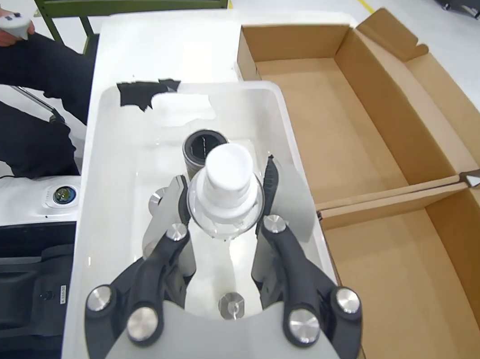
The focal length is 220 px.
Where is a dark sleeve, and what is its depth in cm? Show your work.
Location: (198, 148)
Opposite edges: (185, 162), (215, 131)
Span in the image = √((215 - 185)² + (162 - 131)²) = 43 px
True span ≈ 4.9 cm
Depth = focal length × true span / span in the image = 220 × 4.9 / 43 = 25.1 cm
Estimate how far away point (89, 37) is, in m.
1.056
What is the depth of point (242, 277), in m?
0.243
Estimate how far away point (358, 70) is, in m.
0.373
